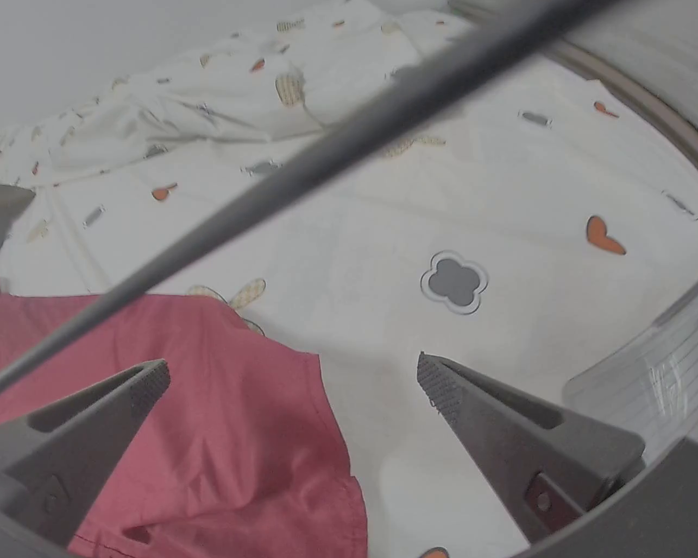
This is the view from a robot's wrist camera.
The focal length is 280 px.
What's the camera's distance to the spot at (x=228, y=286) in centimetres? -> 21.7 cm
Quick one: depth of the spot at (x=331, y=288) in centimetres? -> 20.7 cm
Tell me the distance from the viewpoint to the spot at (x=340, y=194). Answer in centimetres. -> 25.7 cm
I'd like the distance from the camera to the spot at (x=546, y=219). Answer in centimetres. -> 21.4 cm
